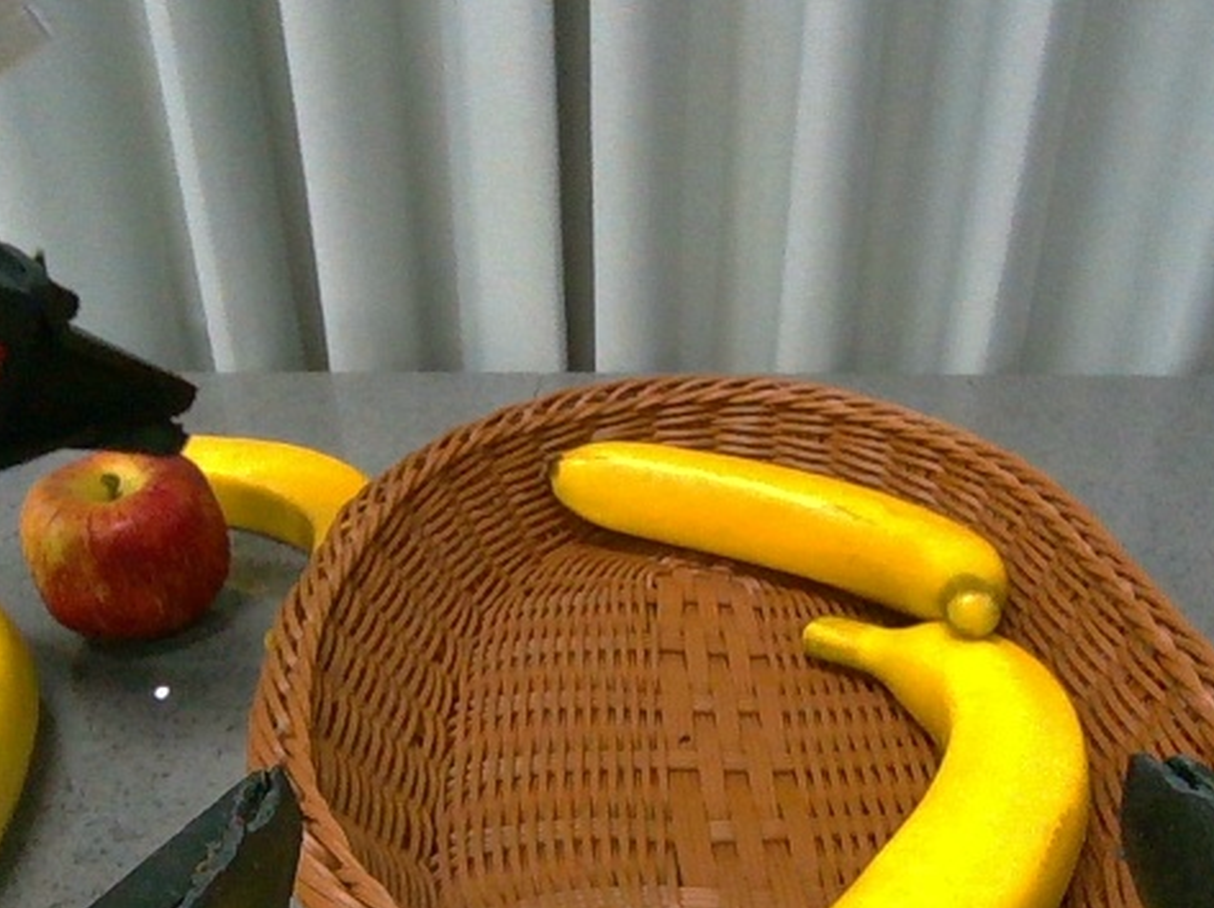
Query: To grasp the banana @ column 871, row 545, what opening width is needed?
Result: Around 3.8 cm
